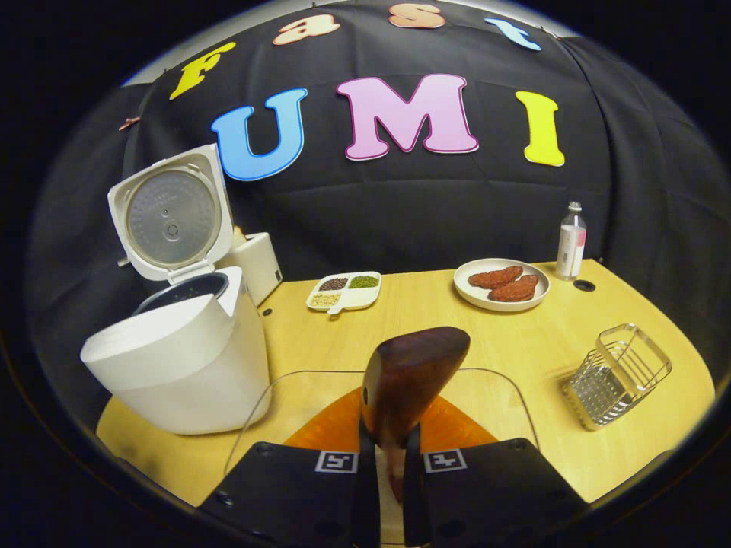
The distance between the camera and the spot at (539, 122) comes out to 18.1in.
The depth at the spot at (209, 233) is 13.7in.
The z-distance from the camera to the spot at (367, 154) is 22.3in.
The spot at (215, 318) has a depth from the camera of 7.6in.
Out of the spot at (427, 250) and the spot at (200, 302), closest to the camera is the spot at (200, 302).
